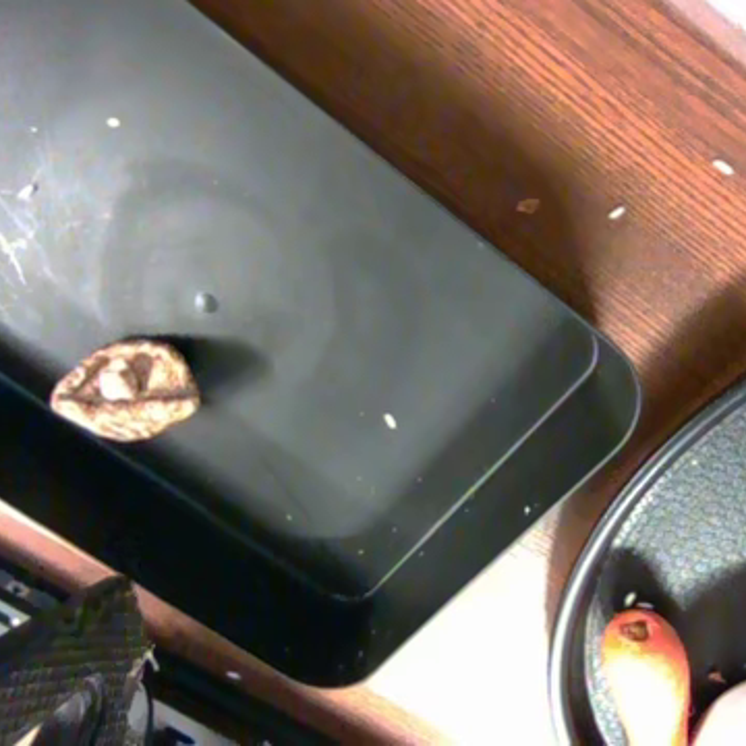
measured depth of the shallow black tray at column 328, row 355 (millimeters): 249
width (the brown scrap at column 123, row 390) (millimeters): 44
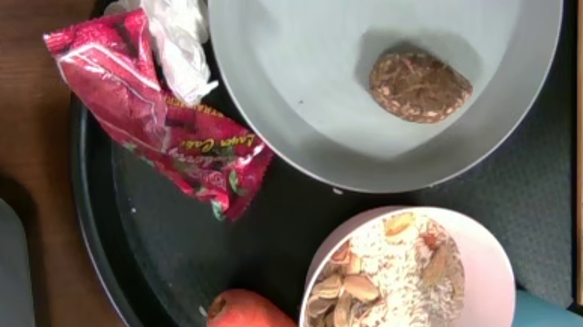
measured depth of the red wrapper at column 158, row 113 (millimeters): 237
